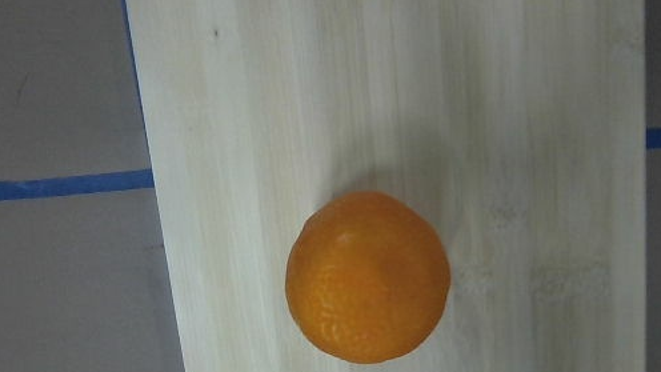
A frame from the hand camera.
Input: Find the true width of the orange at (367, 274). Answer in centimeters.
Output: 6.8cm
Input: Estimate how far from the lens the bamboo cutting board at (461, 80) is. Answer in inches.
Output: 11.4in
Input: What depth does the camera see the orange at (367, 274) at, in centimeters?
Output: 24.3cm
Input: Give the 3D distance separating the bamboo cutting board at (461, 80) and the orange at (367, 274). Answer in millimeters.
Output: 108mm
